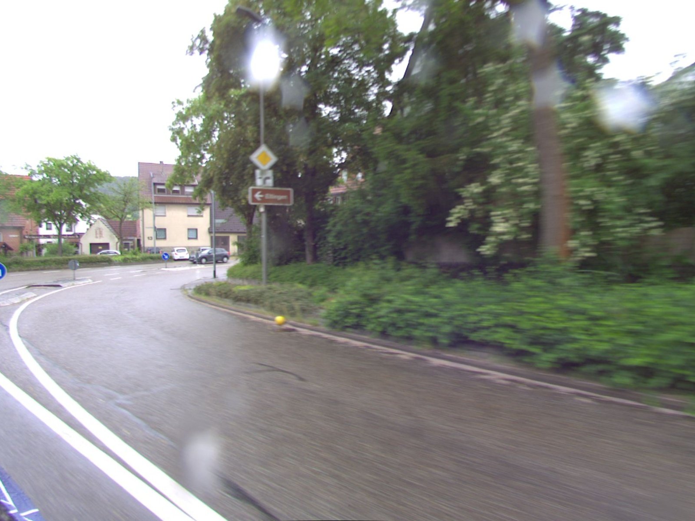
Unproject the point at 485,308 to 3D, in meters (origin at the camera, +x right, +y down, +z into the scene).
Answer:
(1.91, 0.65, 6.05)

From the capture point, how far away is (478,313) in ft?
19.8

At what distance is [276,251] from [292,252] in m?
1.01

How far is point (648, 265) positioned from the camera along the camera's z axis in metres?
7.82

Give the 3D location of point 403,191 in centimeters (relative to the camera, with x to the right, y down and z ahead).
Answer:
(132, -158, 1026)

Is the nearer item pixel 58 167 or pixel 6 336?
pixel 6 336

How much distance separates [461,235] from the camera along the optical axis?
409 inches

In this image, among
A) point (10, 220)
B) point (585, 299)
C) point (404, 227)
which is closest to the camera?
point (585, 299)

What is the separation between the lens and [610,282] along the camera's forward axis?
198 inches

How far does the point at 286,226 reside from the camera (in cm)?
1829

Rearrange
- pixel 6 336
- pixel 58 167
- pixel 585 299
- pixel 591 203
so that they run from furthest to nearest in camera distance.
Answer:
1. pixel 58 167
2. pixel 6 336
3. pixel 591 203
4. pixel 585 299

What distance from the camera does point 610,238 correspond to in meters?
6.91

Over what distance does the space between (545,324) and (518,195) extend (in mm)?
3378

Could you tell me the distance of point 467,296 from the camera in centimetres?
660

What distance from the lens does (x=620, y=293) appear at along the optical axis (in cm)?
597

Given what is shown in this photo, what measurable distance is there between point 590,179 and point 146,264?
4221 cm

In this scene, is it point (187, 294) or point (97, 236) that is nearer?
point (187, 294)

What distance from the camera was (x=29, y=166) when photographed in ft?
124

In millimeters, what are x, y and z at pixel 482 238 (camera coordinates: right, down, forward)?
(3065, -496, 9930)

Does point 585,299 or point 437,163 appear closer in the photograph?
point 585,299

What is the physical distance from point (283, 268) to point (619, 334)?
1367cm

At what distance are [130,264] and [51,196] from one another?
8.86 metres

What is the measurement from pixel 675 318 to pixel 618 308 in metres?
0.61
